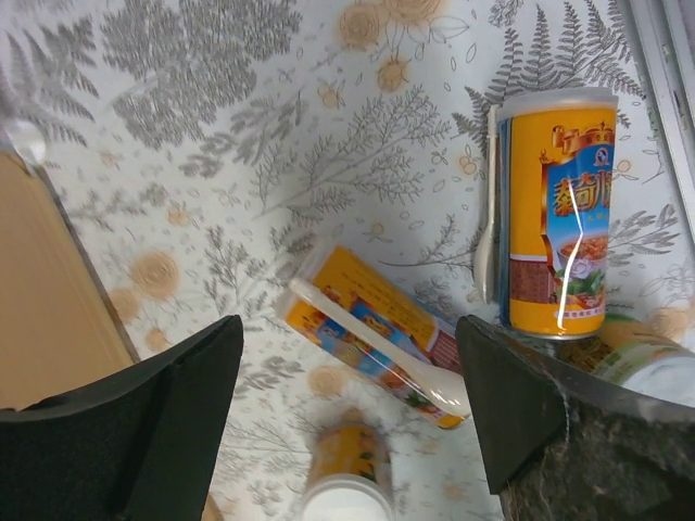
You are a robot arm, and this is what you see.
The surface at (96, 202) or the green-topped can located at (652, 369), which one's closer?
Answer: green-topped can located at (652, 369)
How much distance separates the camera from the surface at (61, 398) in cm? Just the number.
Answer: 7.3
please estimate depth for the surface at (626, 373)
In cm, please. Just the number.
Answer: 24.4
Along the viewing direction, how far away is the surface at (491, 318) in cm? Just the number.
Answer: 32.3
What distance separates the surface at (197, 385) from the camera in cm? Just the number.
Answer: 10.4
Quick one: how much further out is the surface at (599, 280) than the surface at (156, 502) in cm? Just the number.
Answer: 16.7
